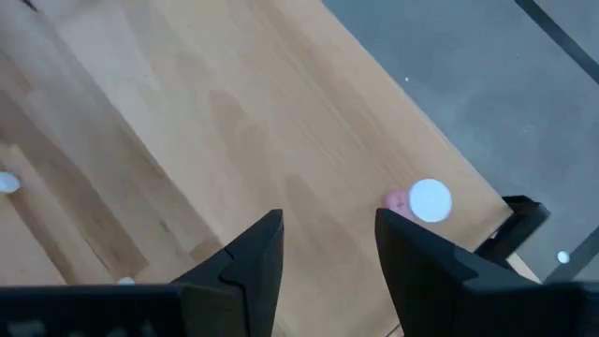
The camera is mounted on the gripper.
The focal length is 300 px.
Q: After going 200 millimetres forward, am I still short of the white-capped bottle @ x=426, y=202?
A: No
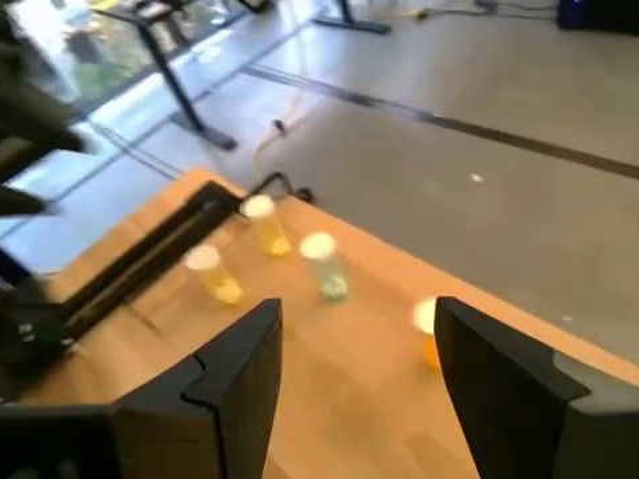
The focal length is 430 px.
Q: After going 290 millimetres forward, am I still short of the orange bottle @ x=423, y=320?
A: No
